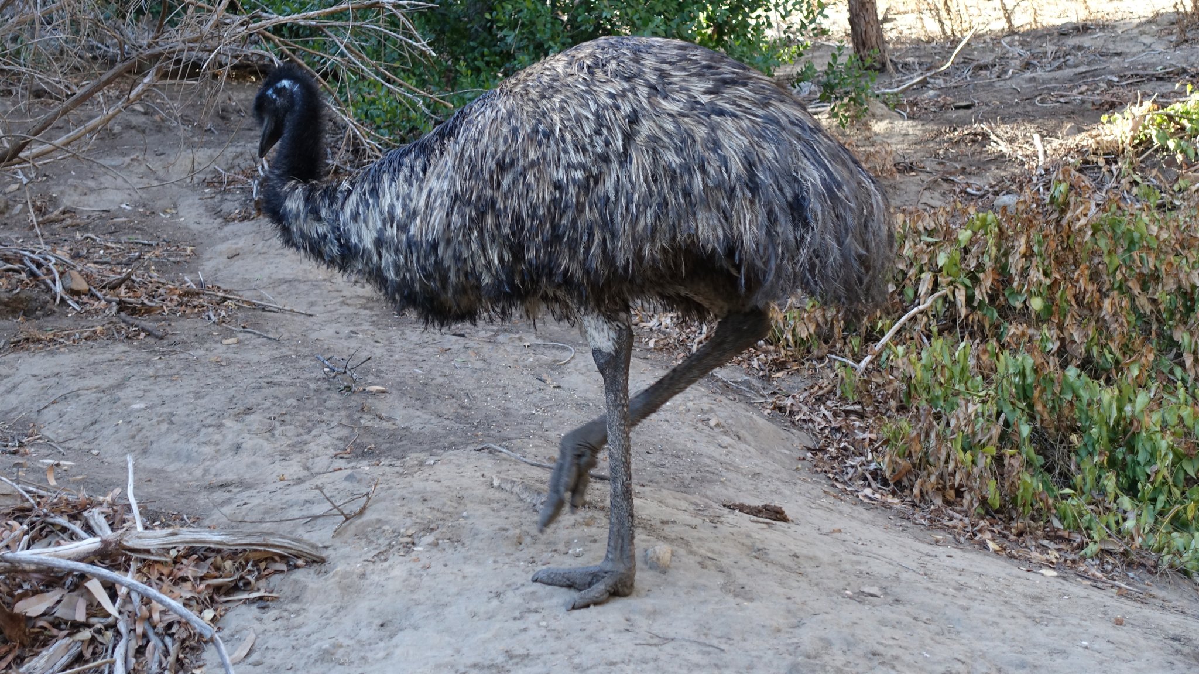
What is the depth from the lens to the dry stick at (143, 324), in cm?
606.6
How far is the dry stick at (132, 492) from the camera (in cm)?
375.2
